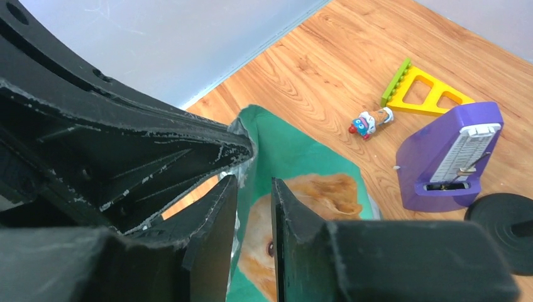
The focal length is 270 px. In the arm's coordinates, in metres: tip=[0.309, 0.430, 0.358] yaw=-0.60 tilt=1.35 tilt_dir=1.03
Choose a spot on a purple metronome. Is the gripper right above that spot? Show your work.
Purple metronome: pixel (443, 155)
Spot straight below the gripper: (316, 249)
Gap right in the image ≈ 0.168 m
Gap up in the image ≈ 0.080 m
Image right, in the arm's axes = (cos(yaw), sin(yaw)) = (cos(-0.60), sin(-0.60)) = (0.825, -0.565)
Image up, in the arm's axes = (-sin(yaw), cos(yaw)) = (0.565, 0.825)
Move = gap right × image right + gap up × image up = 0.168 × (0.825, -0.565) + 0.080 × (0.565, 0.825) = (0.184, -0.029) m
New position = tip + move = (0.309, 0.430) + (0.184, -0.029) = (0.493, 0.401) m
Length of the move = √(0.184² + (-0.029)²) = 0.186 m
Lined up (within 0.02 m)? 0.186 ≥ 0.02, so no
